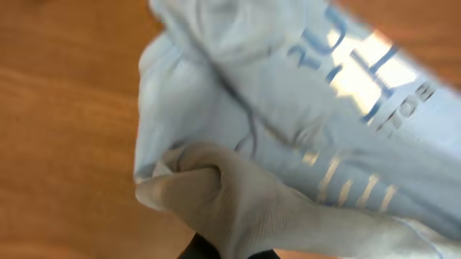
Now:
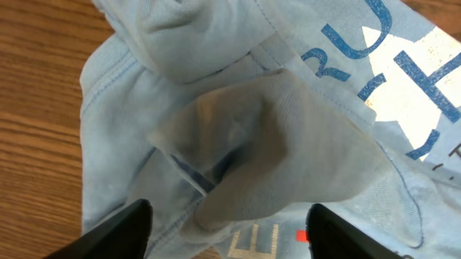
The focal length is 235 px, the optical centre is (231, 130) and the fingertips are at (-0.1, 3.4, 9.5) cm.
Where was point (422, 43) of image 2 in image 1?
[366, 42]
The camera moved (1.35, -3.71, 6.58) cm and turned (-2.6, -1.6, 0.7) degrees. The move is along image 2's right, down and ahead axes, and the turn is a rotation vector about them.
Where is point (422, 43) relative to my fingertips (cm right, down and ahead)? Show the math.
Match in image 1: (366, 42)
Lens distortion: small
Corrected for the turn = (366, 42) rotated by (2.6, 1.6, -0.7) degrees = (376, 26)
Parallax in x = 376 - 422 = -46 px
Pixels from centre = 376 - 231 = 145 px
Depth = (focal length * move right - pixels from centre * move ahead) / parallax = (235 * 1.35 - 145 * 6.58) / (-46) = (317.25 - 954.1) / (-46) = -636.85 / (-46) = 13.8 cm
Right of the camera ≈ 11.4 cm
Down from the camera ≈ -5.2 cm
Offset = (right, down, depth) - fingertips = (11.4, -5.2, 13.8) - (-0.1, 3.4, 9.5) = (11.5, -8.6, 4.3) cm
Between the fingers? no
